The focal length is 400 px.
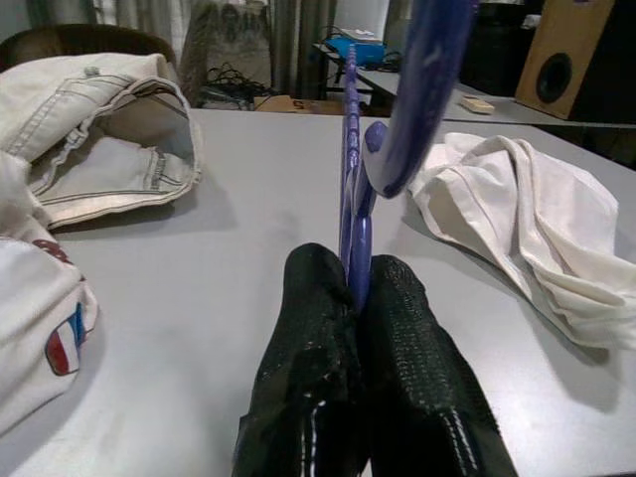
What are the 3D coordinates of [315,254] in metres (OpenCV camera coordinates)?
(0.000, 0.004, 0.084)

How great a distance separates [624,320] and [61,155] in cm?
44.0

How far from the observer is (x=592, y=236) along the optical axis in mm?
359

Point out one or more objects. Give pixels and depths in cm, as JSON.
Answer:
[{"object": "speaker", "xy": [576, 76], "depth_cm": 88.5}]

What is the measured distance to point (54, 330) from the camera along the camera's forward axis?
21.4cm

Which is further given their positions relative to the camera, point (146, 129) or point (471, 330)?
point (146, 129)

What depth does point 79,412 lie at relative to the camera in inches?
7.82

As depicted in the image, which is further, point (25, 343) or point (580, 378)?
point (580, 378)

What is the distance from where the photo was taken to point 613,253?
1.179 ft

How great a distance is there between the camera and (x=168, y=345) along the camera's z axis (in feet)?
0.79

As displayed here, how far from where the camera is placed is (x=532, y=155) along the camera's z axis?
1.272 ft

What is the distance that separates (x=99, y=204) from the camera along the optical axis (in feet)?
1.12

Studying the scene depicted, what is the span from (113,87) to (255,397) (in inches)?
15.11

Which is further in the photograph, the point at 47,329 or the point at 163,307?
the point at 163,307

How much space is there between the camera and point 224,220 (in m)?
0.38

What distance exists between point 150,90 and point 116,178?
3.37 inches

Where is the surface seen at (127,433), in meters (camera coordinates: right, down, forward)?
(-0.091, 0.095, 0.192)

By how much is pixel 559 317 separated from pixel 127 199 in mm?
353
